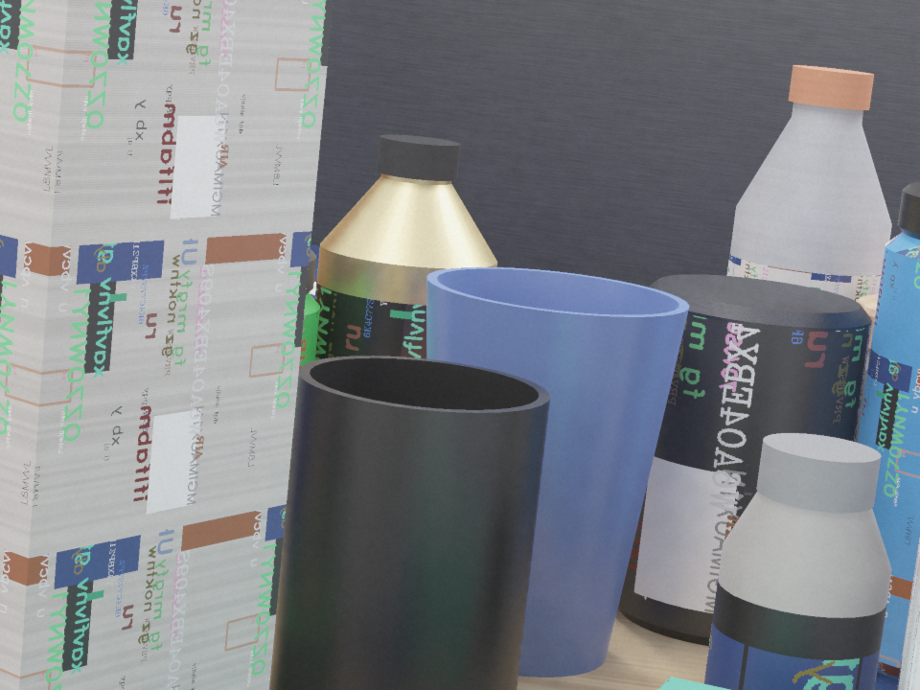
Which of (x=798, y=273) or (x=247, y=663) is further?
(x=798, y=273)

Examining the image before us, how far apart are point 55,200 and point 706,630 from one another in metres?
0.360

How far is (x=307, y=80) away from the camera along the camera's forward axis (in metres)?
0.416

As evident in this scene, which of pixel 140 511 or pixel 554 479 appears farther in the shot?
pixel 554 479

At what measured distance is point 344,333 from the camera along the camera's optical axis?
77.8 cm

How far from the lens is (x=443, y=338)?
0.627 metres

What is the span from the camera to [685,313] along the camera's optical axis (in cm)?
63.3

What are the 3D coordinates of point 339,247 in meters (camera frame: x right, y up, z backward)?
(-0.044, 0.035, -0.780)

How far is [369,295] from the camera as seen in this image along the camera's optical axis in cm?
77.1

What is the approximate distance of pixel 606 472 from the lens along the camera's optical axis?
62.3 cm

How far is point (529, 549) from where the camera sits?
0.564m

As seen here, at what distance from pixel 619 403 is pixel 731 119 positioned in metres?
0.776

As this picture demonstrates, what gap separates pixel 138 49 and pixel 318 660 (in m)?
0.218

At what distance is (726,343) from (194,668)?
0.283 metres

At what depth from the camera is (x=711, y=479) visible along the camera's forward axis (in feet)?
2.202

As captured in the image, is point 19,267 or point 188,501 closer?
point 19,267

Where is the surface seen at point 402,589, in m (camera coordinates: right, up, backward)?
(-0.014, -0.062, -0.541)

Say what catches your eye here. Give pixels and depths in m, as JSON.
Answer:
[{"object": "mug", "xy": [407, 526], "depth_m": 0.538}]
